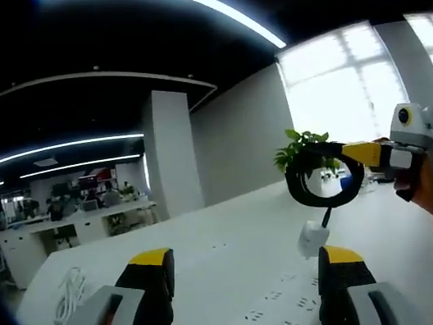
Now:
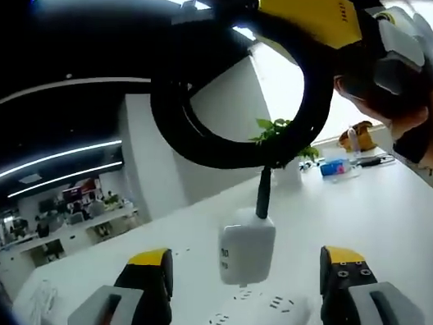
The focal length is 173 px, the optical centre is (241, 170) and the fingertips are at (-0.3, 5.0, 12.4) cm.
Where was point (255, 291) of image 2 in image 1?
[284, 293]
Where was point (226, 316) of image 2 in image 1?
[261, 313]
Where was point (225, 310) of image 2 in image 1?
[259, 308]
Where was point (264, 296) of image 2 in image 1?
[292, 297]
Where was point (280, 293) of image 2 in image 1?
[305, 295]
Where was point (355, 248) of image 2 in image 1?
[355, 248]
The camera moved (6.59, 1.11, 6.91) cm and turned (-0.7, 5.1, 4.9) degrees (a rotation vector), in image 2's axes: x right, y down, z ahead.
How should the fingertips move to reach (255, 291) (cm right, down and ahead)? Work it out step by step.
In image 1: (284, 293)
Lens distortion: too large to triangulate
Depth by eye: about 19.6 cm
Right of the camera: about 1.9 cm
Down from the camera: about 16.8 cm
From the fingertips = (right, down, depth) - fingertips = (1.9, 16.8, 19.6) - (-0.3, 5.0, 12.4) = (2.2, 11.8, 7.2) cm
Between the fingers? no
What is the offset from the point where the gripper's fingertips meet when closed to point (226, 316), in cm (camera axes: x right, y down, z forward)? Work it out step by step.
In image 1: (261, 313)
Lens distortion: too large to triangulate
Depth by eye: about 15.3 cm
Right of the camera: about -1.8 cm
Down from the camera: about 17.6 cm
From the fingertips = (right, down, depth) - fingertips = (-1.8, 17.6, 15.3) - (-0.3, 5.0, 12.4) = (-1.5, 12.6, 2.9) cm
Between the fingers? no
